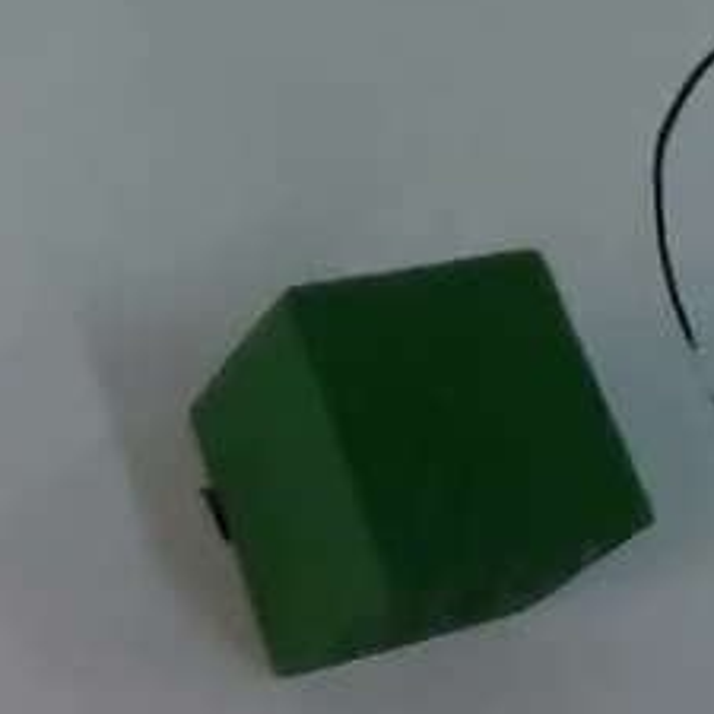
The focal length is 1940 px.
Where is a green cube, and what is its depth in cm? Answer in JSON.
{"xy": [417, 468], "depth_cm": 29.2}
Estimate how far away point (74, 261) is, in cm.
34.9
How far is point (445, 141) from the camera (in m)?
0.398
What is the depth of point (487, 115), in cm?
40.6
